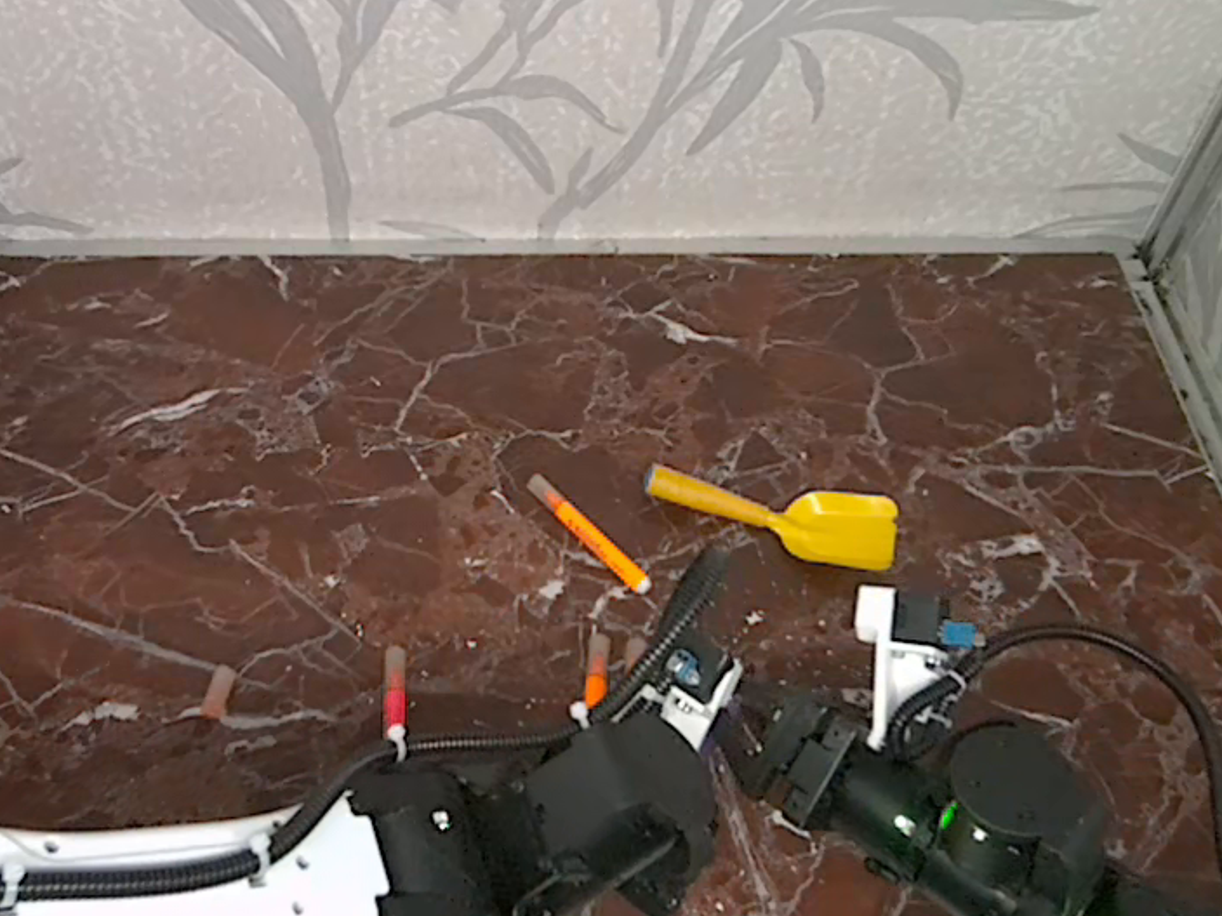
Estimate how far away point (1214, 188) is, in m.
1.18
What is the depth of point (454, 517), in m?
1.05
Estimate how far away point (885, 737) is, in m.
0.70
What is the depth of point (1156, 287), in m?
1.26
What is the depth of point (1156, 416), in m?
1.12
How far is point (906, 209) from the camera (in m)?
1.26
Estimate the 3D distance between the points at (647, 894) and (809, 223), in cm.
75.9
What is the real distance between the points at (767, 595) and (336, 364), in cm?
42.6
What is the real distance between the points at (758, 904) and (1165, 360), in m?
0.65
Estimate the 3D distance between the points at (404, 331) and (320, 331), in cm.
7.7
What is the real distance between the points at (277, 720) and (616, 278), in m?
0.52
